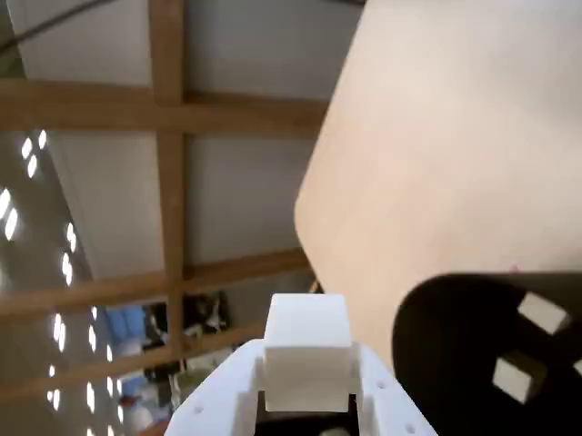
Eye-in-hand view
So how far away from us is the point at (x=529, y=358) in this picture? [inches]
About 11.5 in
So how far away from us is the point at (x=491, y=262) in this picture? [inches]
About 13.1 in
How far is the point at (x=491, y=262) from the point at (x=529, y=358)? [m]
About 0.076 m
